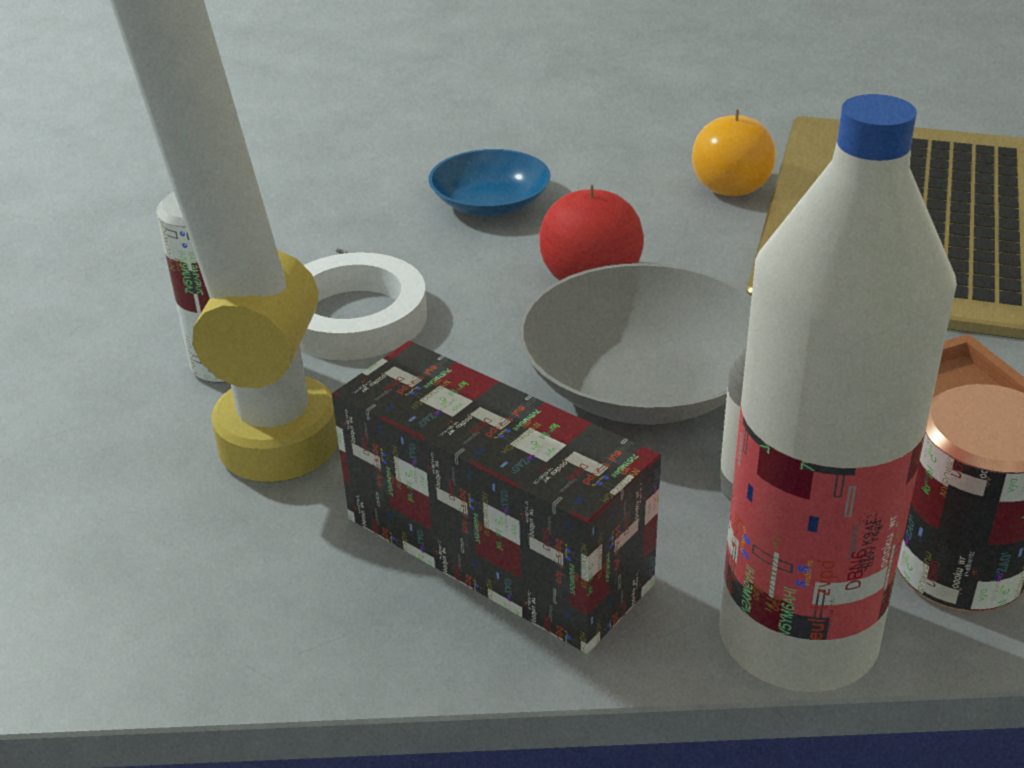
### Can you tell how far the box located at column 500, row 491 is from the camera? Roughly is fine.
27 inches

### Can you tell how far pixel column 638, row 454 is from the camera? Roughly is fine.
27 inches

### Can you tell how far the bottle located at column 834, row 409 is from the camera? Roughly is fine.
22 inches

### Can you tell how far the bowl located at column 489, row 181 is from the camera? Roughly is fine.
45 inches

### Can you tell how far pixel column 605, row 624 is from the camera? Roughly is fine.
28 inches

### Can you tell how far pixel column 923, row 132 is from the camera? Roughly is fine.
46 inches

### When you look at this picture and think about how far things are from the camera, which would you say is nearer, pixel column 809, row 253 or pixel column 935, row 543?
pixel column 809, row 253

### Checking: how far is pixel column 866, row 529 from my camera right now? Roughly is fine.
24 inches

